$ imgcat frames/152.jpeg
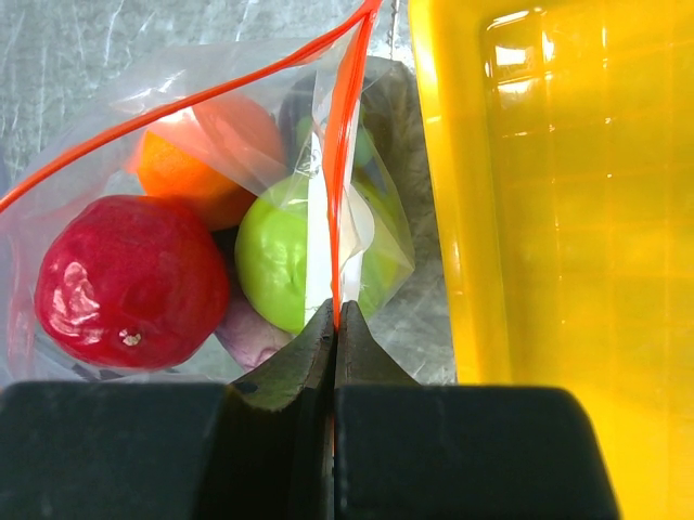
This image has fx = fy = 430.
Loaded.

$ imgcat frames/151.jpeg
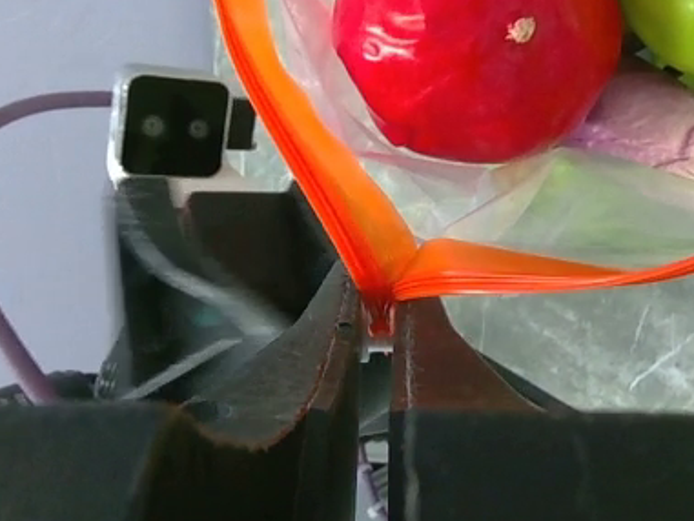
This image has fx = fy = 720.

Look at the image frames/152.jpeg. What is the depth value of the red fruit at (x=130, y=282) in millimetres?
The red fruit at (x=130, y=282) sits about 163 millimetres away.

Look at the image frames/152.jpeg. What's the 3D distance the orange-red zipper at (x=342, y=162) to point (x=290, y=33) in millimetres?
I get 188 millimetres.

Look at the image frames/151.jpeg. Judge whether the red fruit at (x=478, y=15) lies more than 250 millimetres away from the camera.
No

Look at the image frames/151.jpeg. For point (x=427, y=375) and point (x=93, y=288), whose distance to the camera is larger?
Point (x=93, y=288), by depth.

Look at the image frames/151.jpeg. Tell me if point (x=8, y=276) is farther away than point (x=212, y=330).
Yes

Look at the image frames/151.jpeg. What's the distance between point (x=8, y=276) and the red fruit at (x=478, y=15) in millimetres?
~598 millimetres

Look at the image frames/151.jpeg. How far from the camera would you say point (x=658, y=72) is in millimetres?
About 211 millimetres.

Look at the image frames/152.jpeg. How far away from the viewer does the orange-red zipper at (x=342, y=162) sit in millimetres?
It's roughly 140 millimetres from the lens.

